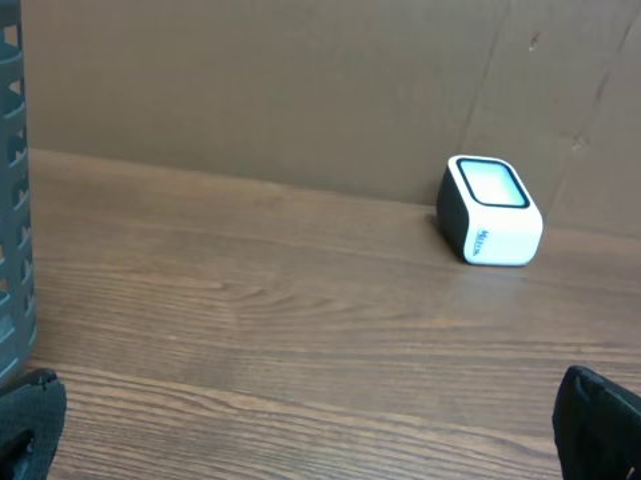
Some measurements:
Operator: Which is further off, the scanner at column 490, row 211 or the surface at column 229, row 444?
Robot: The scanner at column 490, row 211.
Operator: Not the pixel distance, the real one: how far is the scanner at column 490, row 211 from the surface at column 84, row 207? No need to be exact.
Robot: Looks like 45 centimeters.
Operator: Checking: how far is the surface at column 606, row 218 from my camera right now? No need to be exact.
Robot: Around 63 centimeters.
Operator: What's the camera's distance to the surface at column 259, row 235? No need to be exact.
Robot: Around 48 centimeters.
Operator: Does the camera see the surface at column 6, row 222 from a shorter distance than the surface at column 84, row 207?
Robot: Yes
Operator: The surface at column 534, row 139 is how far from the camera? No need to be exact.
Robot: Its depth is about 58 centimeters.
